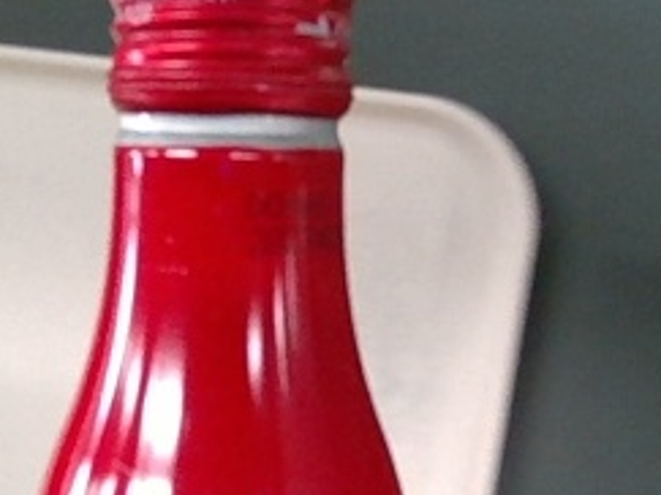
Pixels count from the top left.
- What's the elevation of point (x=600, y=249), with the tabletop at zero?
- It's 0.0 cm up.
